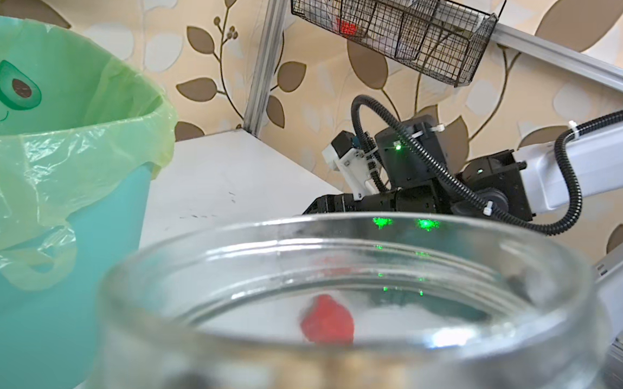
[request] Would you say the spot at [130, 80] or the spot at [510, 77] is farther from the camera? Reply in plain English.
[reply] The farther one is the spot at [510, 77].
[request] Please tell me the depth of the spot at [224, 130] as seen from the camera. Give it in m. Reply in plain English.
[reply] It's roughly 0.953 m from the lens.
[request] What depth would a depth sensor at the camera report for the spot at [246, 167]? Give it in m. Reply in plain English.
[reply] Depth: 0.796 m.
